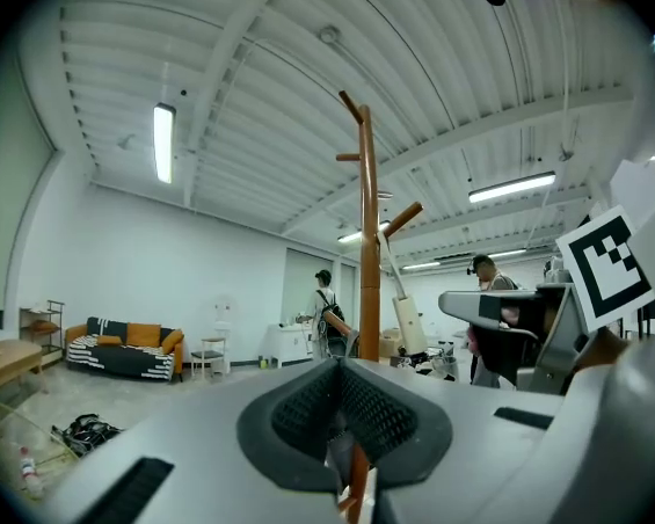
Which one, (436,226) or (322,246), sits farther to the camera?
(322,246)

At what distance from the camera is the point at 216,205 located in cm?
373.9

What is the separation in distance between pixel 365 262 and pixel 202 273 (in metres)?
4.447

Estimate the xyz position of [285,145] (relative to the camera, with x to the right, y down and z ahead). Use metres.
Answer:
(-0.621, -1.702, 2.303)

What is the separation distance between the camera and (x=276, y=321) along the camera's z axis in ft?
15.409

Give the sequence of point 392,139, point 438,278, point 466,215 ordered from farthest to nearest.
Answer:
point 438,278
point 466,215
point 392,139

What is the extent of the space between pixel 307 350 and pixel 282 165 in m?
4.604

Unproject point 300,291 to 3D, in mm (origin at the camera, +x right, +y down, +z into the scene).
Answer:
(-843, 924, 5415)

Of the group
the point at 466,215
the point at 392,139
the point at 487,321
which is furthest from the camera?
the point at 466,215

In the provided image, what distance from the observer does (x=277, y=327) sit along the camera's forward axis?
4.429 meters

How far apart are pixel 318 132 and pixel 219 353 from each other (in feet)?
13.693

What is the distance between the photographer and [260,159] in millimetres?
2555

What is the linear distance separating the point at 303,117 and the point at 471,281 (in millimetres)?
6561

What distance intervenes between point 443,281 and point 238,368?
22.772 feet

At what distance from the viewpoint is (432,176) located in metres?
2.585

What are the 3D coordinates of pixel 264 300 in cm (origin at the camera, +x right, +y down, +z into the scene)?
(-170.9, 103.9, 456.3)

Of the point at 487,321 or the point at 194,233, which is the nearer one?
the point at 487,321

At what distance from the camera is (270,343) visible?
4.443 metres

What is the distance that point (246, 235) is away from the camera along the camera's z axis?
443.5 centimetres

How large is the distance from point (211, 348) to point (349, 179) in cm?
440.1

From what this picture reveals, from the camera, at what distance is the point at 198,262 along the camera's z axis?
3.599 metres

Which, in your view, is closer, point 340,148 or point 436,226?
point 340,148

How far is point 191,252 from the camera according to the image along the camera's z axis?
351.7cm
